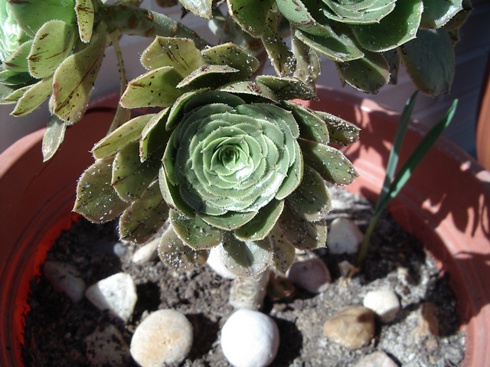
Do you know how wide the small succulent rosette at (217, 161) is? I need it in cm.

11.2

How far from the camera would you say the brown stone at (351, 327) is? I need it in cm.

40.1

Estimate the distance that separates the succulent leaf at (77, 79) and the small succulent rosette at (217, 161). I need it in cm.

7.2

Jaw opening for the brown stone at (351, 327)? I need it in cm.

2.6

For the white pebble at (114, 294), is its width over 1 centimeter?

yes

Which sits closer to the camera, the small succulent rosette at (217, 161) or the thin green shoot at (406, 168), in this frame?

small succulent rosette

